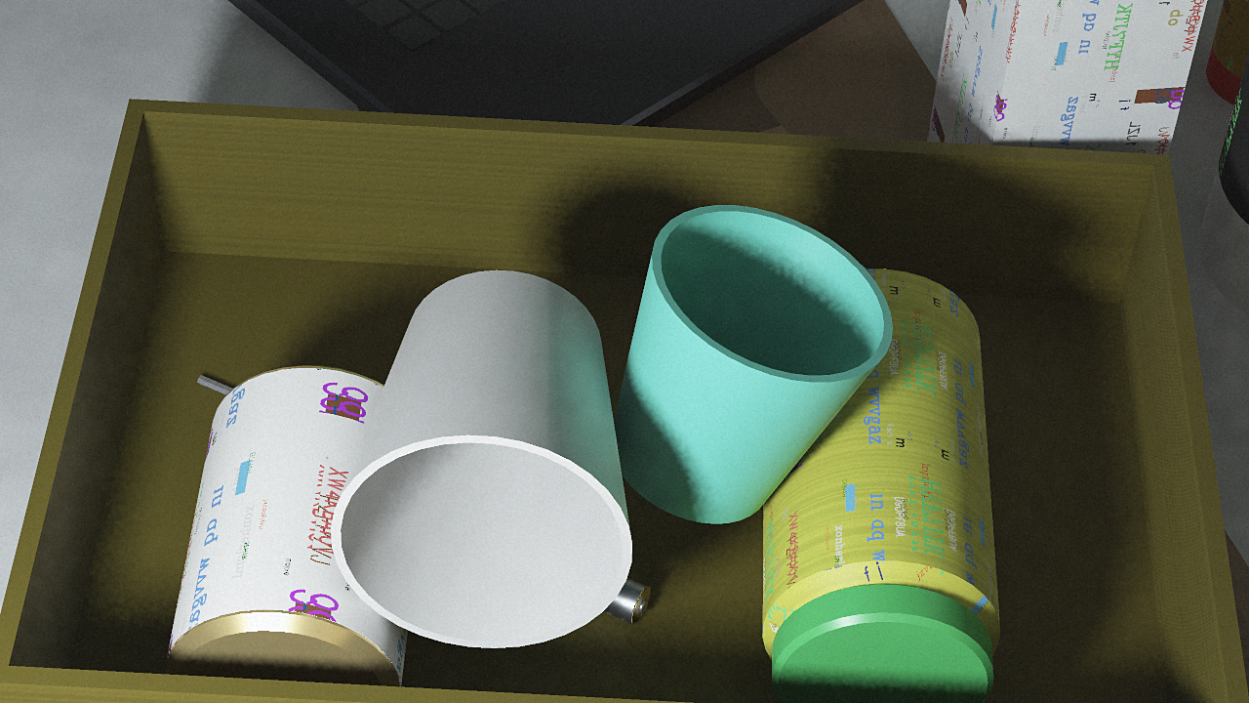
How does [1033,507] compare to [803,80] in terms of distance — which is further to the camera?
[803,80]

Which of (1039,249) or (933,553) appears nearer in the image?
(933,553)

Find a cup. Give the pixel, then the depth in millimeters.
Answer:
(719, 402), 812 millimeters

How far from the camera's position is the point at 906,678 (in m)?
0.836

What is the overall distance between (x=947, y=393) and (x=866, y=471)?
1.96 inches

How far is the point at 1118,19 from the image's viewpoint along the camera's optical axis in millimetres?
935

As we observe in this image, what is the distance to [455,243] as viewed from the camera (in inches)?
39.48

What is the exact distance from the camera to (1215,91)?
1103mm

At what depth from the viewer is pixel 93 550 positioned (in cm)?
91.0

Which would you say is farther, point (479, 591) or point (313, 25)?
point (313, 25)

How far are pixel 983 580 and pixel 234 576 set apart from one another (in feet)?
0.774

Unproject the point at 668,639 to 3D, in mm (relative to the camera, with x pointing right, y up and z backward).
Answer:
(15, -97, -896)

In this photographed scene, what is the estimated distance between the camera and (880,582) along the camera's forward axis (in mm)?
826

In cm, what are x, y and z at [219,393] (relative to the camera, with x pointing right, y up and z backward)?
(-14.8, -1.5, -96.4)

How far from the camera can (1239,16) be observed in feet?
3.510

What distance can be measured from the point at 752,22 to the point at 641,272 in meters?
0.149

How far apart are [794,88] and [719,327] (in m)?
0.242

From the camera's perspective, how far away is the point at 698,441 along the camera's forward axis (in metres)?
0.827
